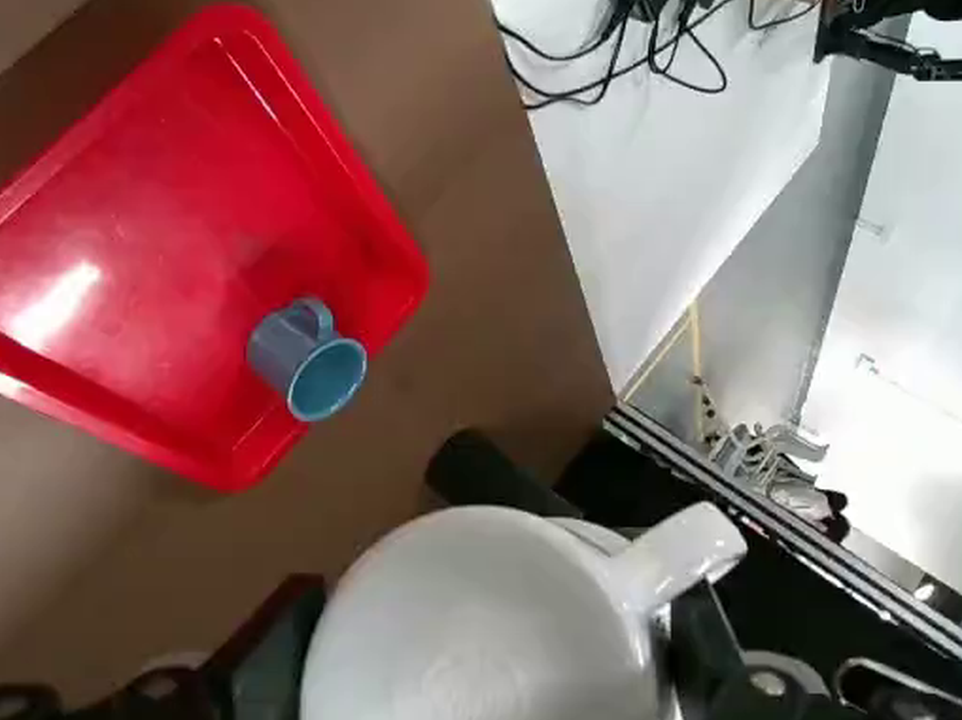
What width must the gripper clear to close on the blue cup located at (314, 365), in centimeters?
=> 6.3 centimeters
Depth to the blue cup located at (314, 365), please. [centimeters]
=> 58.0 centimeters
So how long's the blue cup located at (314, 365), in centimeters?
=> 9.1 centimeters
